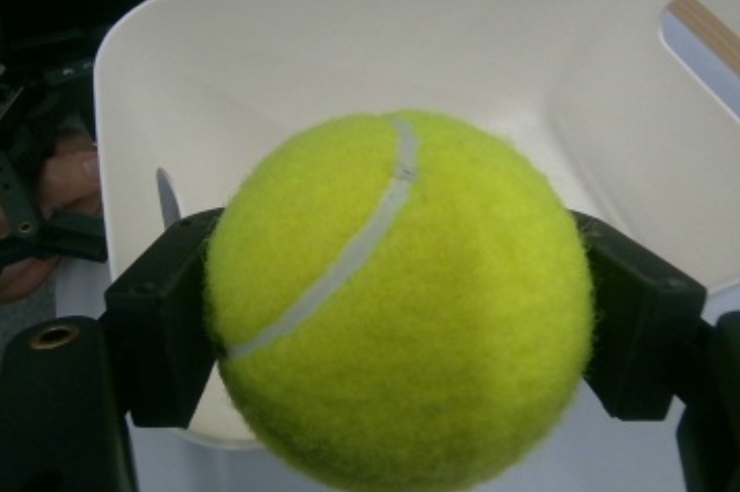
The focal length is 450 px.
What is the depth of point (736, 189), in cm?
21.1
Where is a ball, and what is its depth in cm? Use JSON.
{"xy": [398, 302], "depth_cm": 6.2}
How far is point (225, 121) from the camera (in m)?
0.243
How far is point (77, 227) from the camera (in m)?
0.184
